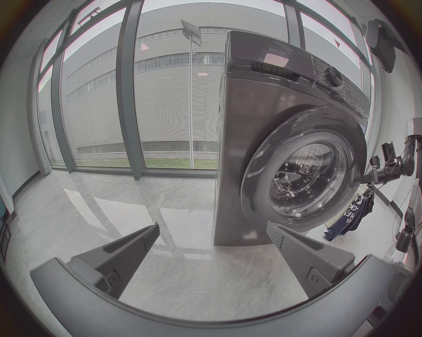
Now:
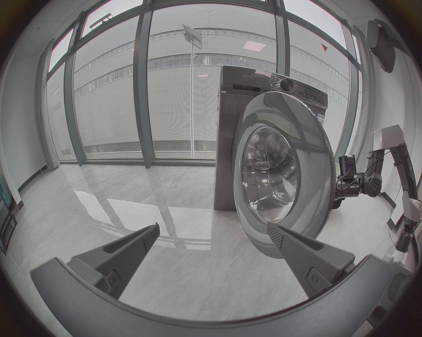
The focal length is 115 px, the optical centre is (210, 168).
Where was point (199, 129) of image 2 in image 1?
[196, 134]
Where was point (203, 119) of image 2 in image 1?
[203, 119]
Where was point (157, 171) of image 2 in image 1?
[147, 183]
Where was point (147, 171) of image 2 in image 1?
[136, 183]
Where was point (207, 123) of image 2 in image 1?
[208, 124]
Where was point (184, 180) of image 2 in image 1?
[178, 198]
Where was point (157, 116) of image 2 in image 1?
[146, 118]
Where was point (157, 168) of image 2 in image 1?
[147, 180]
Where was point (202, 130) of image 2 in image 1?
[199, 135]
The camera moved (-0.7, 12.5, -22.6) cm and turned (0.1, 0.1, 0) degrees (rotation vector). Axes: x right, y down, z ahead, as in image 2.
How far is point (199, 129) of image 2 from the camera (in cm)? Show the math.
Match in image 1: (196, 134)
Lens distortion: small
With the camera's turn undone = (196, 134) rotated by (-0.1, -0.1, 0) degrees = (196, 134)
Parallax in y = 134 - 129 = 5 px, too small to triangulate
Depth ≈ 123.4 cm
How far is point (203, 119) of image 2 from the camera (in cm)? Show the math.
Match in image 1: (203, 119)
Lens distortion: small
With the camera's turn undone = (203, 119) rotated by (-0.1, -0.1, 0) degrees = (203, 119)
Parallax in x = 203 - 203 = 0 px, too small to triangulate
Depth ≈ 117.9 cm
